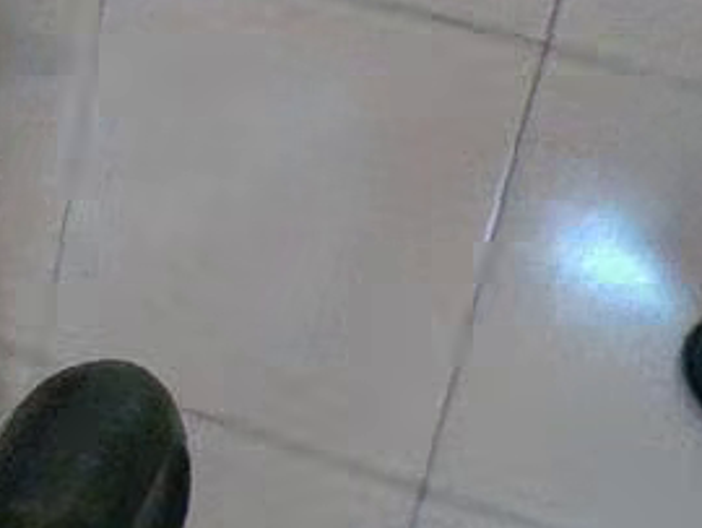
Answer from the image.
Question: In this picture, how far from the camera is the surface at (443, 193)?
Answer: 0.669 metres.

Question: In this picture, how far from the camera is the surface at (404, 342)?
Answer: 0.685 metres.

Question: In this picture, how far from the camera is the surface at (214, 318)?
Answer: 0.723 metres.

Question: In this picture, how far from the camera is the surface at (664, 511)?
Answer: 0.642 metres.

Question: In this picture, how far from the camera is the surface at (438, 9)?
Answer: 0.660 metres.

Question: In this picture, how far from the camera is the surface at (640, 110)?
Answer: 0.628 metres.

